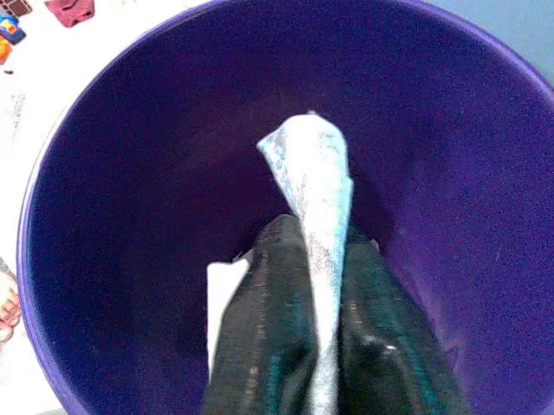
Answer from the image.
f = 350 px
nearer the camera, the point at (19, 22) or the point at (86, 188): the point at (86, 188)
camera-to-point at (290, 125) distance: 4 inches
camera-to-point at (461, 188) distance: 9 inches
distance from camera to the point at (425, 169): 10 inches
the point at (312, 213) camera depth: 3 inches
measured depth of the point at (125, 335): 8 inches
